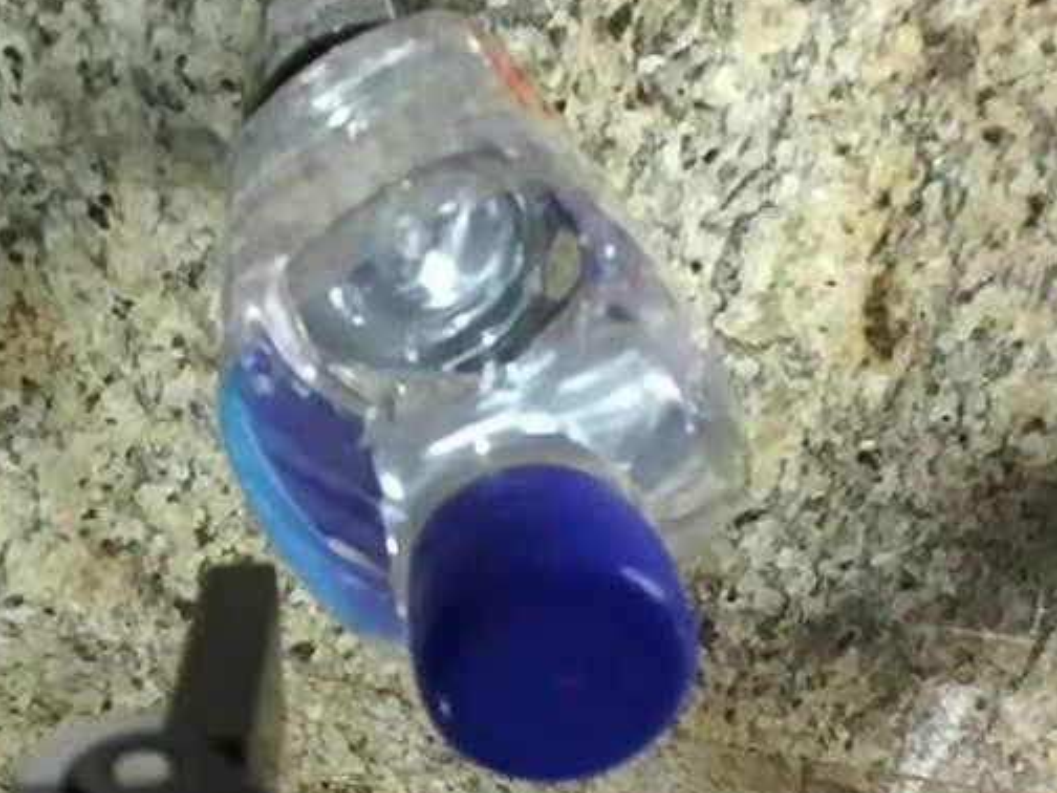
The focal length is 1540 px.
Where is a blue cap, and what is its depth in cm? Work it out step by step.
Position in the image: (552, 626)
Endpoints: (488, 474), (600, 770)
Apparent size = √((600 - 488)² + (770 - 474)²) = 316 px
Real size ≈ 3.4 cm
Distance = focal length × real size / apparent size = 1540 × 3.4 / 316 = 16.6 cm
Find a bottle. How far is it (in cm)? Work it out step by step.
Position in the image: (479, 401)
Endpoints: (246, 499), (637, 245)
Apparent size = √((637 - 246)² + (499 - 245)²) = 466 px
Real size ≈ 6.2 cm
Distance = focal length × real size / apparent size = 1540 × 6.2 / 466 = 20.5 cm
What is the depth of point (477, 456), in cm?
18.4
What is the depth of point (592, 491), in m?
0.170
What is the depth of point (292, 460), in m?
0.202
